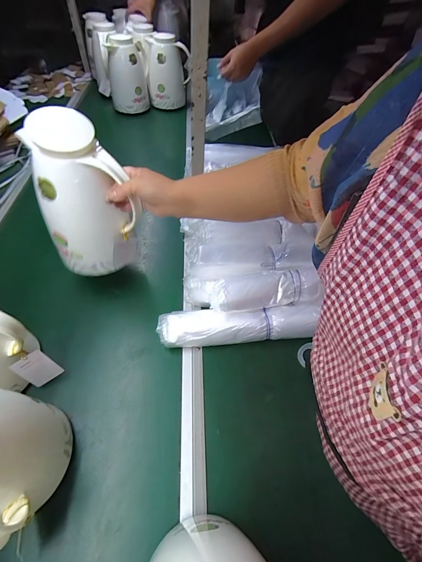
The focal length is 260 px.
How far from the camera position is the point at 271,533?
1.261ft

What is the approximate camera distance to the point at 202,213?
16.88 inches

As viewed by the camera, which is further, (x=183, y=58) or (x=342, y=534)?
(x=183, y=58)

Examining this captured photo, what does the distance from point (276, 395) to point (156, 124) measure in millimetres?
1350

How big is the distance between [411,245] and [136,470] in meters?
0.483

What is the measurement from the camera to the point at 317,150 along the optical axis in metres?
0.321

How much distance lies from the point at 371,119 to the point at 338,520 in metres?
0.547

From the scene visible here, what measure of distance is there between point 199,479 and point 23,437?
0.258 meters

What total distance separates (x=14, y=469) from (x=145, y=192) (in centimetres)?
39.3

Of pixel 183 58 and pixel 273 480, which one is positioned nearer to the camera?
pixel 273 480

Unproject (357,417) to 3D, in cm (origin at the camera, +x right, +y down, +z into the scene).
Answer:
(14.8, 13.8, 26.3)

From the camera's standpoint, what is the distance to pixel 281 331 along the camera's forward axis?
527 mm

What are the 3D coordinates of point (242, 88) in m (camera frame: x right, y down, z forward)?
(0.127, -0.788, 1.066)

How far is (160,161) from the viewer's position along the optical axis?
1.537 meters

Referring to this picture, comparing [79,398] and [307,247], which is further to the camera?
[307,247]

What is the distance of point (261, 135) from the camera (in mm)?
1027

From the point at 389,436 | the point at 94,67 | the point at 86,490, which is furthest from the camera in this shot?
the point at 94,67

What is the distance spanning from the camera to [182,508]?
0.389m

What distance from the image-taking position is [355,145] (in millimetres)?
257

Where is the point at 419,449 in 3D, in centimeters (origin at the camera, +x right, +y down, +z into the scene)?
(16.6, 13.4, 20.8)

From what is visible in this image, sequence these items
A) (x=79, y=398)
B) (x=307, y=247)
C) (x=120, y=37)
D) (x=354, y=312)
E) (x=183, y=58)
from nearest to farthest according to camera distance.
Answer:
(x=354, y=312) → (x=79, y=398) → (x=307, y=247) → (x=120, y=37) → (x=183, y=58)

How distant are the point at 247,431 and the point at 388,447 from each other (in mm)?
259

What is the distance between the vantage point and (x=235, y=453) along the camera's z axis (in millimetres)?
431
